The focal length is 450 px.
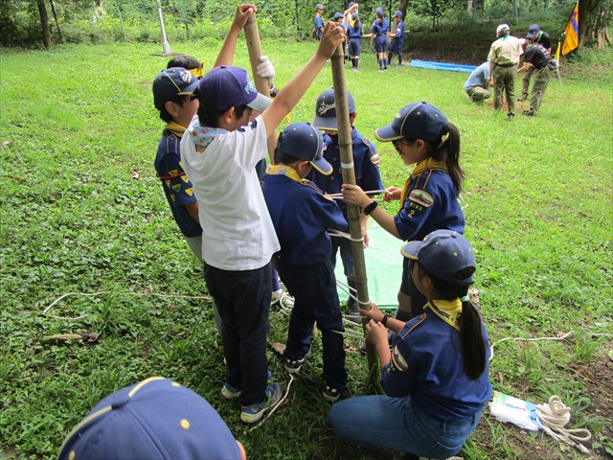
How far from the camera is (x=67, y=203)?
474 cm

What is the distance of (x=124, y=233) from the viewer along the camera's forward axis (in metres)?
4.33

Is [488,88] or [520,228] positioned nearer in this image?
[520,228]

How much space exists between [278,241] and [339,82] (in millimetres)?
832

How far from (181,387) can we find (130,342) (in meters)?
2.25

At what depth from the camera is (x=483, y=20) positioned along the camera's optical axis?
66.1ft

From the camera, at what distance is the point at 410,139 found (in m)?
2.48

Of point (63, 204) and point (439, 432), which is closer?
point (439, 432)

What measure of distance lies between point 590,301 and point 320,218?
282cm

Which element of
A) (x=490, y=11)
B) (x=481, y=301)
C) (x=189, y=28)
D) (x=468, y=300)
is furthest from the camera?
(x=490, y=11)

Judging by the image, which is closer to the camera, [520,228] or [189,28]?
[520,228]

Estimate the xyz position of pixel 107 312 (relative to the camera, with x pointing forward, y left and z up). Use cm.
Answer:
(320, 141, -59)

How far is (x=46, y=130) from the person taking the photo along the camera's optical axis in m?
6.60

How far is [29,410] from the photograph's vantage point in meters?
2.50

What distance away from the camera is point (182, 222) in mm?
2697

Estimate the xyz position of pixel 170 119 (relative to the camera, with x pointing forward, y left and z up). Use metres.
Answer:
(2.59, 0.78, 0.64)

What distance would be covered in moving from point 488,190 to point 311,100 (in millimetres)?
4774

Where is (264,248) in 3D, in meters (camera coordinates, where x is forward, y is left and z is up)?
(2.19, 0.20, -0.09)

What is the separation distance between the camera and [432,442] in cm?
205

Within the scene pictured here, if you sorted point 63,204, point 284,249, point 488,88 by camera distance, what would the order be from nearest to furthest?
point 284,249 < point 63,204 < point 488,88

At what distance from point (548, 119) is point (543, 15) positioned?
1449 cm

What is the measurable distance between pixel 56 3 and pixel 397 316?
1945cm

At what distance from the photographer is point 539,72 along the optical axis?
29.6 feet
